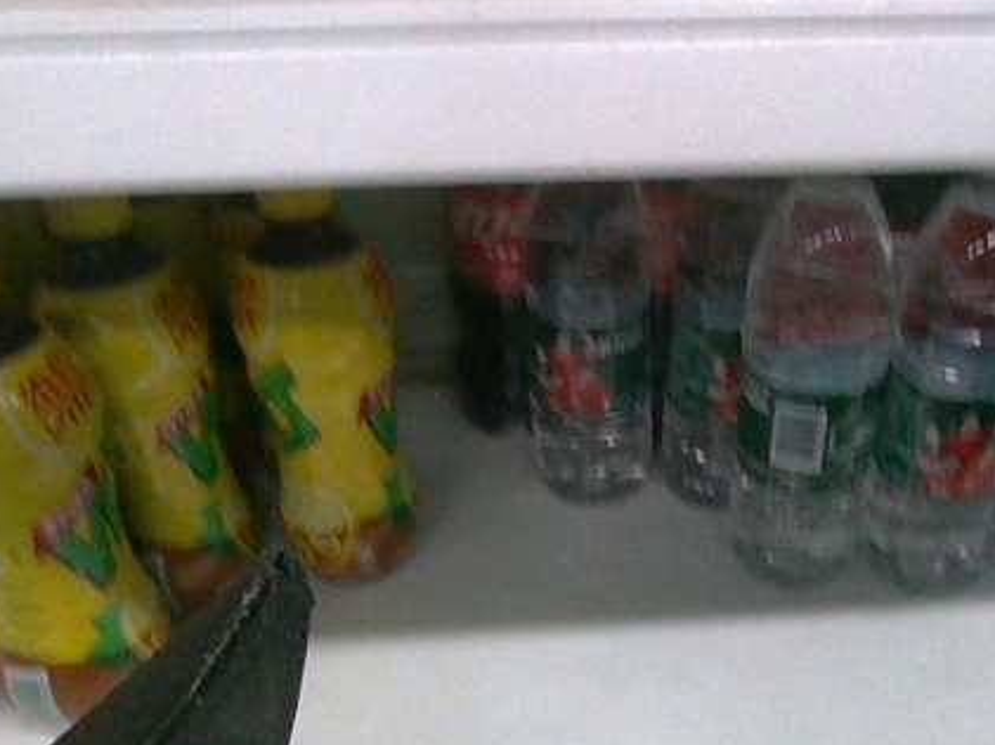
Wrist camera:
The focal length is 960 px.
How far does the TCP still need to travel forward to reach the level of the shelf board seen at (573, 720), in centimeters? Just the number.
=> 19.5
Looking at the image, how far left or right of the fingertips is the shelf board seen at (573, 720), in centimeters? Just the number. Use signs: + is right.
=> -2.0
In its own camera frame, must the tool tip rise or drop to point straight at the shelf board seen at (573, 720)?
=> down
